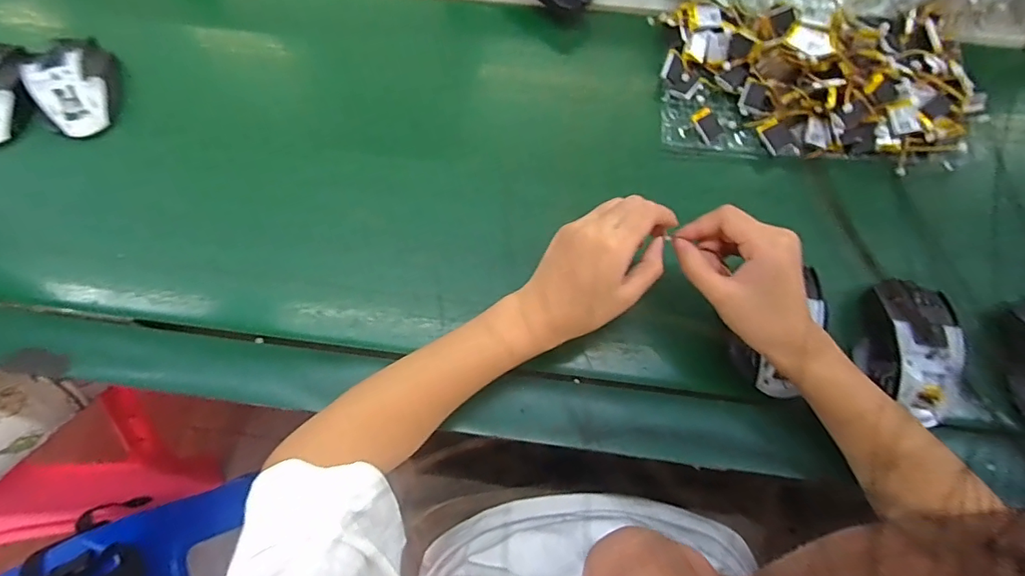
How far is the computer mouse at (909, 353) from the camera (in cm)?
37.4
